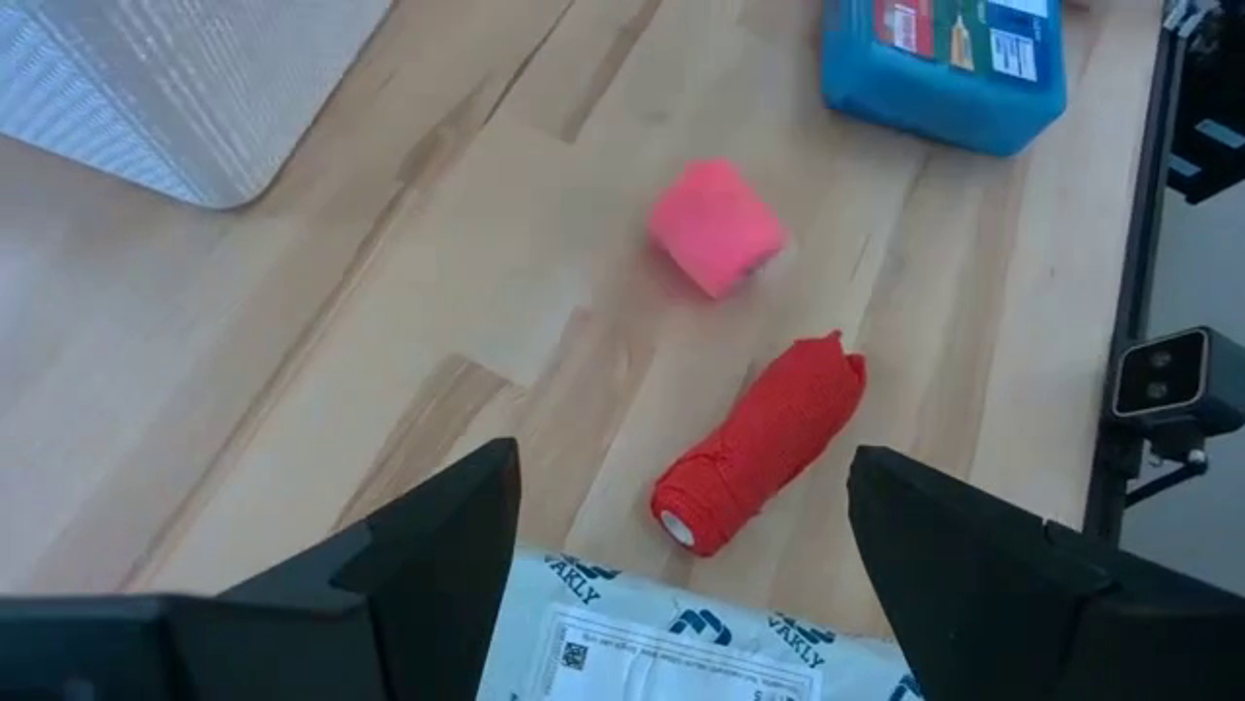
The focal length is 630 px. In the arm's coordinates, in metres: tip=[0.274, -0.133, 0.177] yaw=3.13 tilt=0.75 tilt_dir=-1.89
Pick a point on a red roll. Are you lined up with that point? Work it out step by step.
Red roll: at (757, 448)
Where the gripper would land, going straight down: (535, 548)
Offset right in the picture ≈ 0.099 m
Offset up in the picture ≈ 0.044 m
Picture right, in the arm's axes = (cos(yaw), sin(yaw)) = (cos(3.13), sin(3.13)) = (-1.000, 0.012)
Picture up, in the arm's axes = (-sin(yaw), cos(yaw)) = (-0.012, -1.000)
Move = offset right * picture right + offset up * picture up = 0.099 * (-1.000, 0.012) + 0.044 * (-0.012, -1.000) = (-0.100, -0.043) m
New position = tip + move = (0.274, -0.133) + (-0.100, -0.043) = (0.174, -0.176) m
Distance to move = sqrt((-0.100)^2 + (-0.043)^2) = 0.109 m
Lined up (within 0.02 m)? 0.109 >= 0.02, so no
